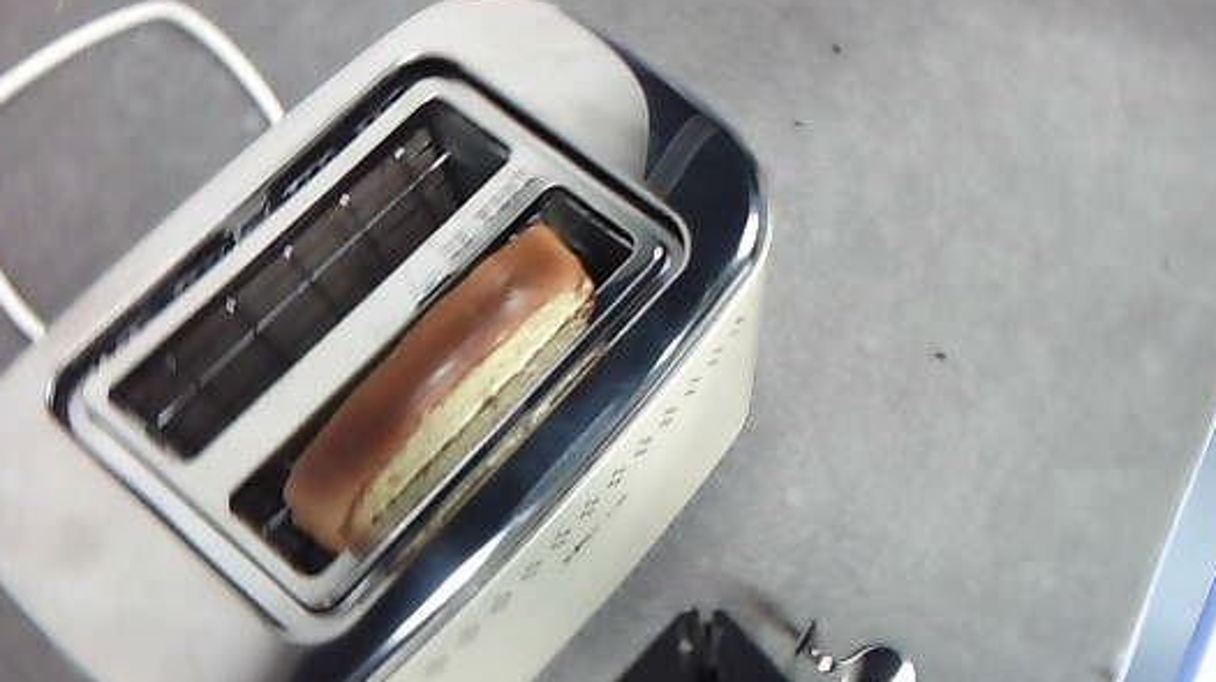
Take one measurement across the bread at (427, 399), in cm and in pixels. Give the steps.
Physical size ≈ 10.4 cm
Opposite edges: (301, 527), (572, 255)
Size in pixels = √((572 − 301)² + (527 − 255)²) = 384 px
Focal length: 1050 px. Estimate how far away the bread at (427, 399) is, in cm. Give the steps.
Distance from the camera = focal length × physical size ÷ size in pixels = 1050 × 10.4 ÷ 384 = 28.4 cm
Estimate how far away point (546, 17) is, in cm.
36.1
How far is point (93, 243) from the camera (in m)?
0.534
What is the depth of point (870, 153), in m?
0.559
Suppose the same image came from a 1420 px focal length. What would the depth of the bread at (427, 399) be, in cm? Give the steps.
Distance from the camera = focal length × physical size ÷ size in pixels = 1420 × 10.4 ÷ 384 = 38.5 cm
